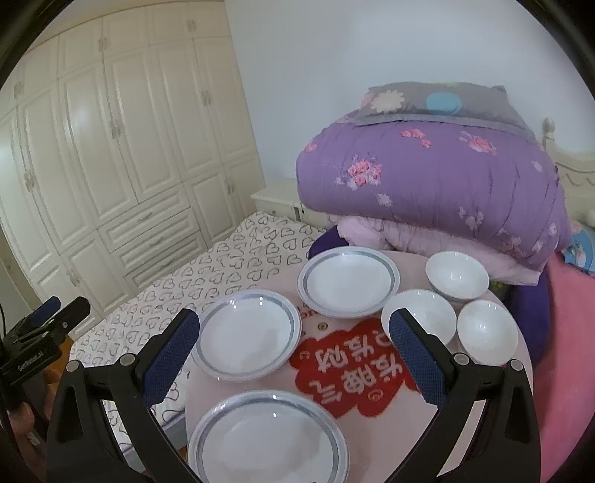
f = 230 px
[INFO] straight-line distance the surface at (295, 100) to the surface at (239, 360): 1510 millimetres
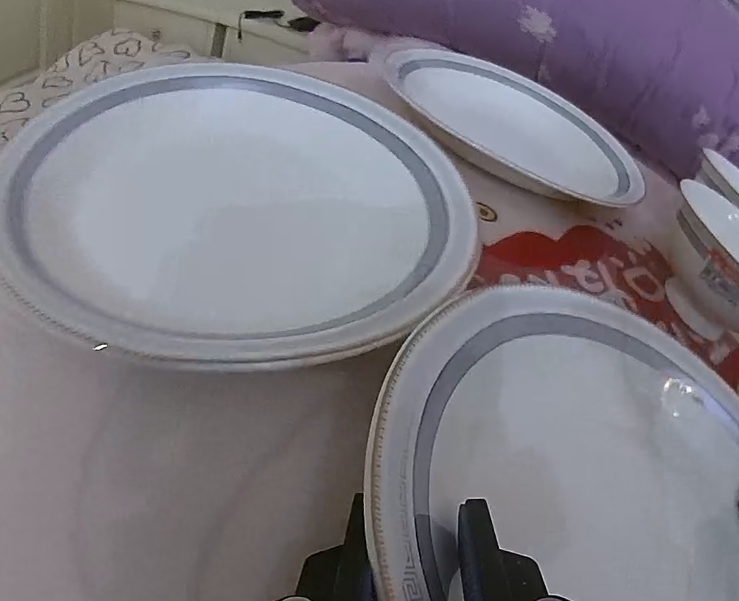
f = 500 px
[INFO] straight-line distance the surface at (94, 92) to the surface at (77, 352): 133 millimetres
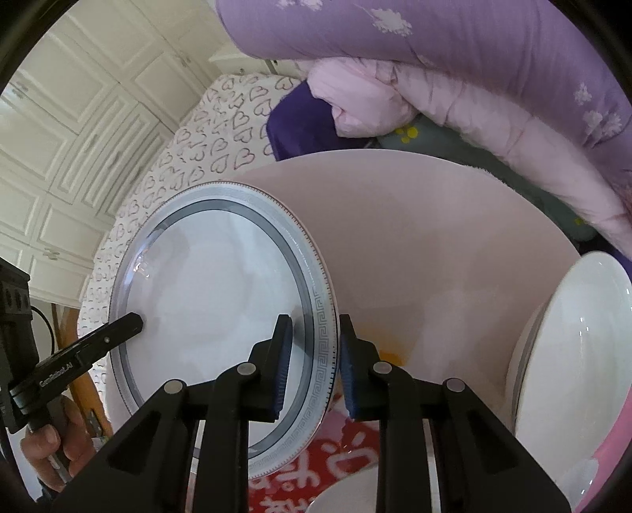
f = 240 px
[INFO] straight-line distance the surface at (143, 95) to the surface at (360, 285): 1531 millimetres
